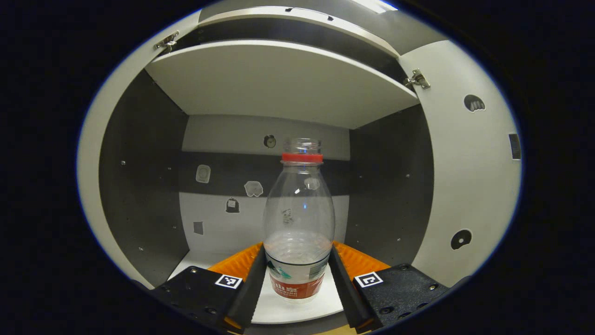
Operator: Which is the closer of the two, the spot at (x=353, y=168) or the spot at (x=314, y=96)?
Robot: spot at (x=314, y=96)
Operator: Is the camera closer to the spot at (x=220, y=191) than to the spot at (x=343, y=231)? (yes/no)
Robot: yes
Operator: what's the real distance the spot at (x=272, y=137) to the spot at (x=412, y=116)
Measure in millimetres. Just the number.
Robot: 338
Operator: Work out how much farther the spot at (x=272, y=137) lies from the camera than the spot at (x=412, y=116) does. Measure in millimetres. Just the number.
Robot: 156
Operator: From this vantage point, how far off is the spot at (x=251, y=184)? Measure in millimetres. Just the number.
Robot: 352
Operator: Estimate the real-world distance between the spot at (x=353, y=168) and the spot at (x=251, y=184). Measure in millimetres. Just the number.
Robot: 293
